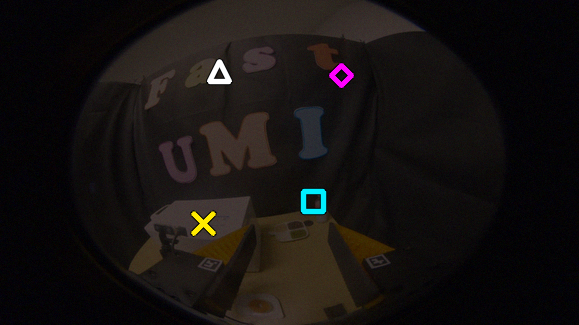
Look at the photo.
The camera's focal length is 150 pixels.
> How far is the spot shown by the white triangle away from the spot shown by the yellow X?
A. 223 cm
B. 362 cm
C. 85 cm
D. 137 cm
C
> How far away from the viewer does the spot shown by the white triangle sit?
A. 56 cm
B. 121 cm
A
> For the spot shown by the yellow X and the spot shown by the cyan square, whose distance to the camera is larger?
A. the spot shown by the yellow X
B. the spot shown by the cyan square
B
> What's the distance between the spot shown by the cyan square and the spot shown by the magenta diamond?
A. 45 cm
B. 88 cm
B
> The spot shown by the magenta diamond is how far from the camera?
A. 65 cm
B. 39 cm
A
